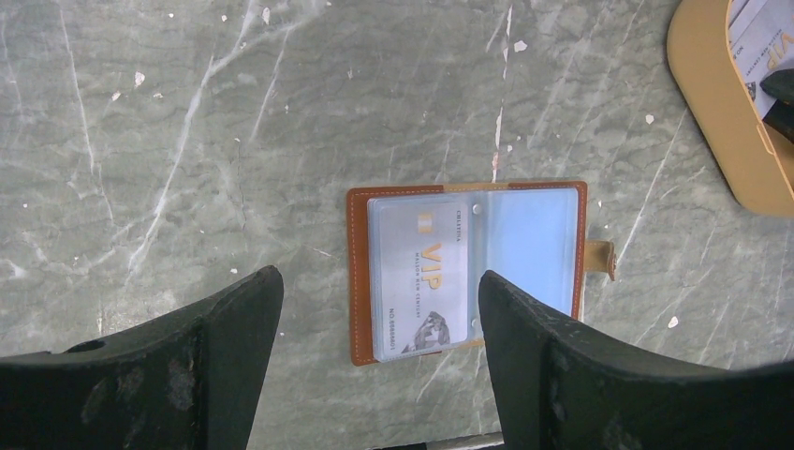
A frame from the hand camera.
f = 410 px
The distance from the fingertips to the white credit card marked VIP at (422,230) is 8.3 cm.
